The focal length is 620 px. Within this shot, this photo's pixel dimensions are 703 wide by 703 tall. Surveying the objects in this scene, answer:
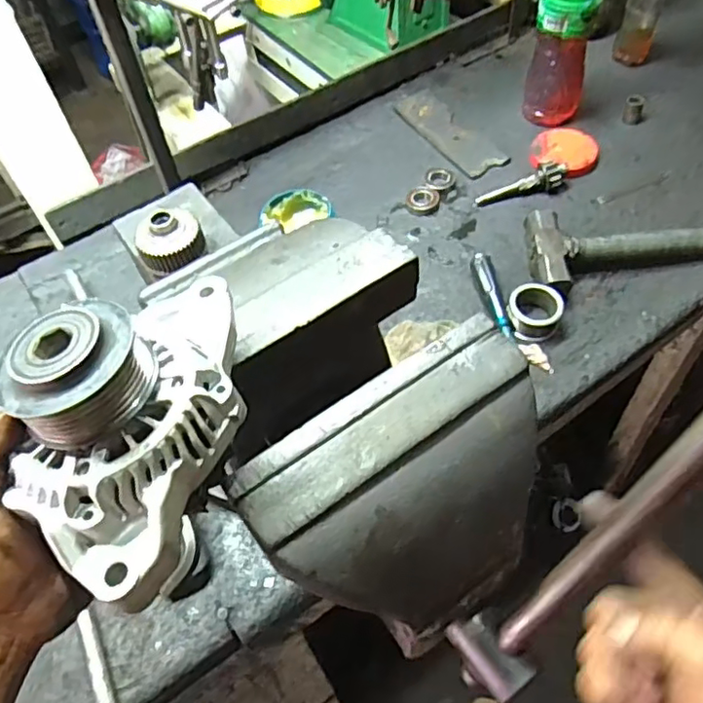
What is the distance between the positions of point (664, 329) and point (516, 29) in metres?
0.55

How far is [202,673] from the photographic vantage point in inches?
22.07

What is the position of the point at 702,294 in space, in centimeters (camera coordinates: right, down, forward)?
(39.7, -6.4, 69.6)

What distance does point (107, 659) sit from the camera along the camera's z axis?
21.45 inches

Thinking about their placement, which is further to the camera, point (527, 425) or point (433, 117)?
point (433, 117)

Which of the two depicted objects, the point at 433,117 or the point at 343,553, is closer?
the point at 343,553

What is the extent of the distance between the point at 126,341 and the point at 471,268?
1.747 ft

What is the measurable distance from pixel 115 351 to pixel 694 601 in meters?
0.35

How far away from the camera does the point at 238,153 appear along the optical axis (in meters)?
0.91

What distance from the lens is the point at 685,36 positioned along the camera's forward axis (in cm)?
91.5

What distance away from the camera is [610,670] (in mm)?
366

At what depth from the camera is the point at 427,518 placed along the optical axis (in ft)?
1.18

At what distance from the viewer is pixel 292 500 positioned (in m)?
0.35

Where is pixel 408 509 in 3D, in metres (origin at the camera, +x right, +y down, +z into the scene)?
(0.033, 0.091, 0.354)

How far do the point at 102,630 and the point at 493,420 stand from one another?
422 millimetres

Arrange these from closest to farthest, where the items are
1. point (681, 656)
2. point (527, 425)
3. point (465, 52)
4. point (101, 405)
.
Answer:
point (101, 405)
point (681, 656)
point (527, 425)
point (465, 52)

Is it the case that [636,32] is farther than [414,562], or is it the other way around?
[636,32]

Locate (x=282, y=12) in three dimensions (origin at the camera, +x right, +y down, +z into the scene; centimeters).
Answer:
(-12.8, -63.5, 115.2)

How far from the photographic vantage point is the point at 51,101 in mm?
833

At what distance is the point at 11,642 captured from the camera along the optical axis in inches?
12.34

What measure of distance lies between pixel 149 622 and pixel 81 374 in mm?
382

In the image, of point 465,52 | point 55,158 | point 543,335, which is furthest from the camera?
point 465,52

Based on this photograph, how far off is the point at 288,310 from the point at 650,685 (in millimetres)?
312
